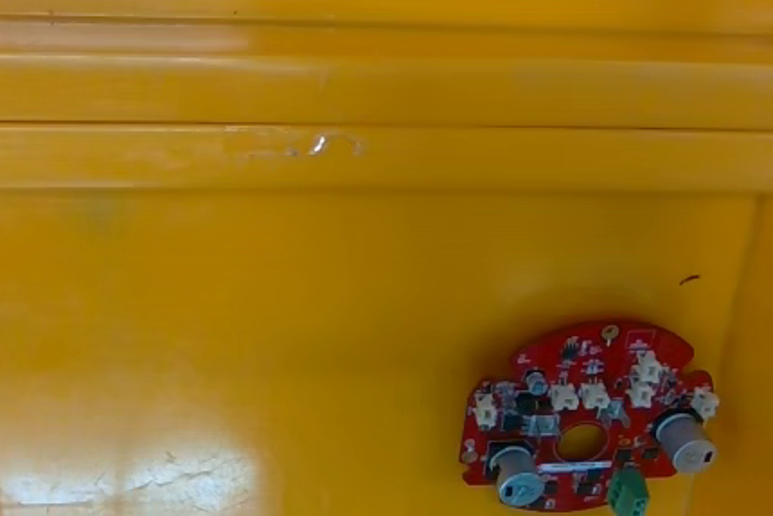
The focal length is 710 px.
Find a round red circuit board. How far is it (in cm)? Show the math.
Pixel: (619, 380)
Edges: (466, 466), (684, 371)
Size in pixels = sqrt((684 - 466)^2 + (466 - 371)^2) = 238 px
Real size ≈ 8.5 cm
Distance from the camera = focal length * real size / size in pixels = 710 * 8.5 / 238 = 25.4 cm
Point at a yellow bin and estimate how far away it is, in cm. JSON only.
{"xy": [241, 124], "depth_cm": 15.7}
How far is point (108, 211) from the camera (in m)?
0.224
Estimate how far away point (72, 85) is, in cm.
15.1
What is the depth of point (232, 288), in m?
0.237
